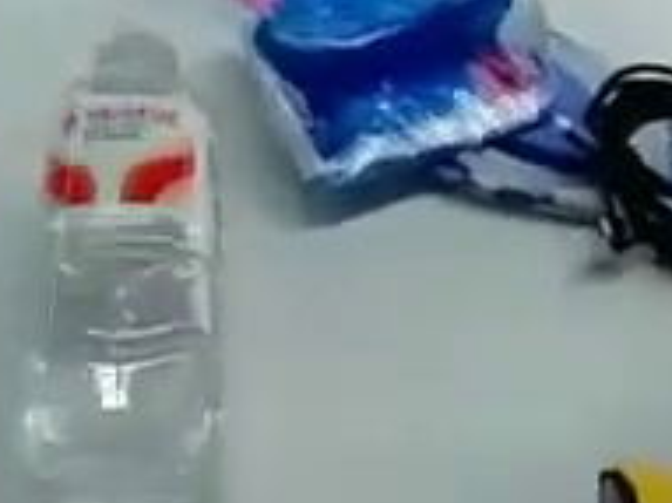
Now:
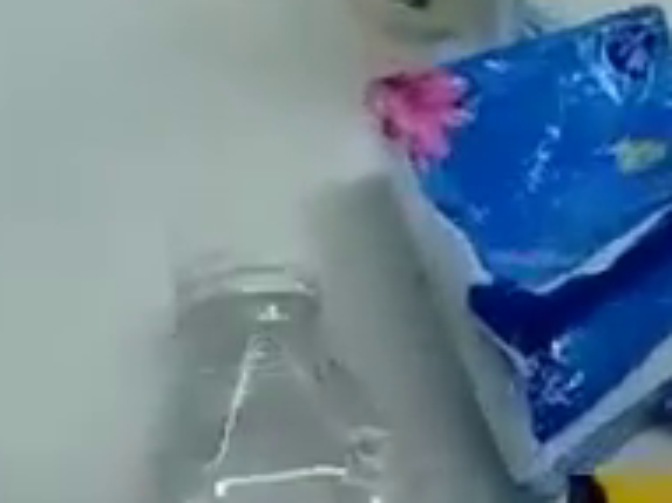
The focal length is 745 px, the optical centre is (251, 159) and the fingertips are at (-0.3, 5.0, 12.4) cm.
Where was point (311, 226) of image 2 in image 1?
[190, 73]
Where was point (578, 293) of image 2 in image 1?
[346, 65]
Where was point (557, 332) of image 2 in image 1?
[337, 98]
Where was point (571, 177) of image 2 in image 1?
[350, 15]
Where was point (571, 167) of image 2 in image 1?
[352, 12]
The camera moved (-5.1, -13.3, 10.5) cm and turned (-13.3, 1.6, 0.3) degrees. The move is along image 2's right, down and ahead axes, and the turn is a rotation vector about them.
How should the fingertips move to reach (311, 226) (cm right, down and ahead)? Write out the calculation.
In image 1: (190, 73)
Lens distortion: small
Corrected for the turn = (190, 73) rotated by (13.3, -1.6, -0.3) degrees = (164, -111)
Parallax in y = -111 - 226 = -337 px
Pixels from centre = -111 - 159 = -270 px
Depth = (focal length * move down - pixels from centre * move ahead) / parallax = (745 * (-13.3) - (-270) * 10.5) / (-337) = (-9908.5 - (-2835)) / (-337) = -7073.5 / (-337) = 21.0 cm
Right of the camera = (x - centre x) * depth / focal length = (311 - 251) * 21.0 / 745 = 1.7 cm
Down from the camera = (y - centre y) * depth / focal length = (226 - 159) * 21.0 / 745 = 1.9 cm
From the fingertips = (right, down, depth) - fingertips = (1.7, 1.9, 21.0) - (-0.3, 5.0, 12.4) = (2.0, -3.1, 8.6) cm
Between the fingers? no
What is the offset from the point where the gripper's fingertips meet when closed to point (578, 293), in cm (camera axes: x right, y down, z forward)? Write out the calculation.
In image 1: (346, 65)
Lens distortion: large, but it has little effect on this depth
Corrected for the turn = (346, 65) rotated by (13.3, -1.6, -0.3) degrees = (329, -119)
Parallax in y = -119 - 293 = -412 px
Pixels from centre = -119 - 159 = -278 px
Depth = (focal length * move down - pixels from centre * move ahead) / parallax = (745 * (-13.3) - (-278) * 10.5) / (-412) = (-9908.5 - (-2919)) / (-412) = -6989.5 / (-412) = 17.0 cm
Right of the camera: about 8.1 cm
Down from the camera: about 3.3 cm
From the fingertips = (right, down, depth) - fingertips = (8.1, 3.3, 17.0) - (-0.3, 5.0, 12.4) = (8.4, -1.7, 4.6) cm
Between the fingers? no
